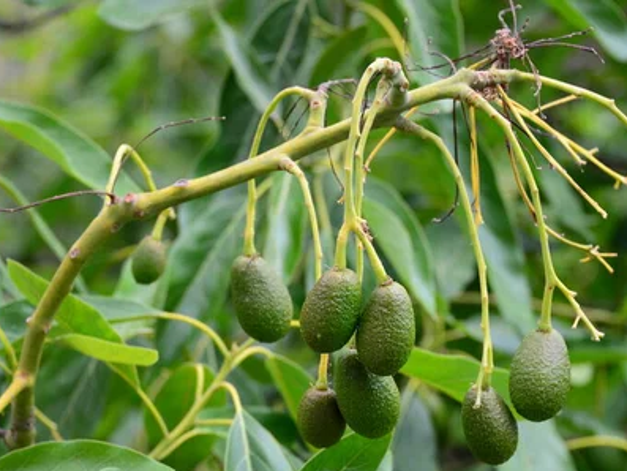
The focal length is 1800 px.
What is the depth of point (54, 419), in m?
1.563
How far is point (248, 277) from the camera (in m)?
1.176
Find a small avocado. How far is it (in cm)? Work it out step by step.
Pixel: (386, 329)
Opposite edges: (381, 375), (392, 280)
Apparent size = sqrt((392 - 381)^2 + (375 - 280)^2) = 96 px
Actual size: about 5.8 cm
Distance = focal length * actual size / apparent size = 1800 * 5.8 / 96 = 108.8 cm
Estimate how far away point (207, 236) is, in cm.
164.7
